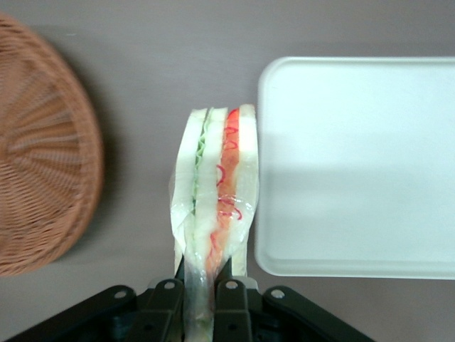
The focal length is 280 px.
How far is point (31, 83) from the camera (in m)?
0.313
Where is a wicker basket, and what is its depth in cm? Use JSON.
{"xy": [43, 157], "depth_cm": 32.9}
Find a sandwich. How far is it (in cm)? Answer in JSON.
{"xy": [215, 192], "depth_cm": 15.0}
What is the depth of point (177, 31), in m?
0.313
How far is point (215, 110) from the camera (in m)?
0.195
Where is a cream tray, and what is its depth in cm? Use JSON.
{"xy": [355, 164], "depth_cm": 33.3}
